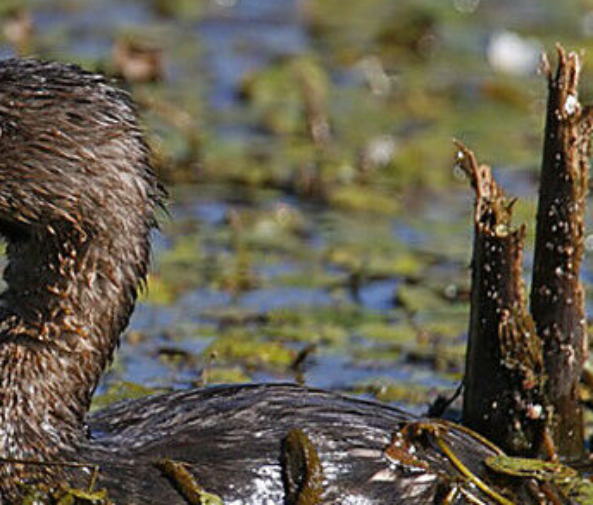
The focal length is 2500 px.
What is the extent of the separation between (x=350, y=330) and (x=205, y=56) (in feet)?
11.9

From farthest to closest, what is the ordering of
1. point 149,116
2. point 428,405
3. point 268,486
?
point 149,116 > point 428,405 > point 268,486

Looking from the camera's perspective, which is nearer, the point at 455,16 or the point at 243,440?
the point at 243,440

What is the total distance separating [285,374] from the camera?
980cm

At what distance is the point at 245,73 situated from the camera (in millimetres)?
13391

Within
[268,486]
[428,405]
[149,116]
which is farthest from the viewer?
[149,116]

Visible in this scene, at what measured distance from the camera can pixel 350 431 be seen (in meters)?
7.89

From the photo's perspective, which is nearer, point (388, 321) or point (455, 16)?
point (388, 321)

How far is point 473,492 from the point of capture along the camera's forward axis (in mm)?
7899

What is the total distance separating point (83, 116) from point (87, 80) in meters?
0.16

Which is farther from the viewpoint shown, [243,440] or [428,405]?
[428,405]

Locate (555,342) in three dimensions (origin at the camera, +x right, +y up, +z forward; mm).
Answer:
(885, -306, 8563)

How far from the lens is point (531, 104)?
13.2 metres

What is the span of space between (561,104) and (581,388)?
54.7 inches

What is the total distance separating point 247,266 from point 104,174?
2.93 meters

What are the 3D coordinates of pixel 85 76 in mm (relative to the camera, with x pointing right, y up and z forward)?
(-697, 581, 8241)

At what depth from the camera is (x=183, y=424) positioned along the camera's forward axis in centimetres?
797

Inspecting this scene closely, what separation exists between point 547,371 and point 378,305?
2.14 metres

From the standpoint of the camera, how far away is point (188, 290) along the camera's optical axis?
10.7 m

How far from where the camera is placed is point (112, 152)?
26.6ft

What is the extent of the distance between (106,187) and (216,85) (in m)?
5.15

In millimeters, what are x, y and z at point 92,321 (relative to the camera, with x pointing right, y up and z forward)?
(-667, -225, 8147)

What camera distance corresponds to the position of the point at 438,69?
13690 millimetres
